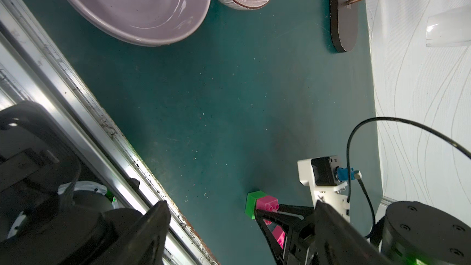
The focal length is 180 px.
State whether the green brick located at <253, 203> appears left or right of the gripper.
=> right
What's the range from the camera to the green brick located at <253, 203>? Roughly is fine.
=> about 12 in
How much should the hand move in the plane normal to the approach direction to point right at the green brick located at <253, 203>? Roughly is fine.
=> right 1 in / down 7 in
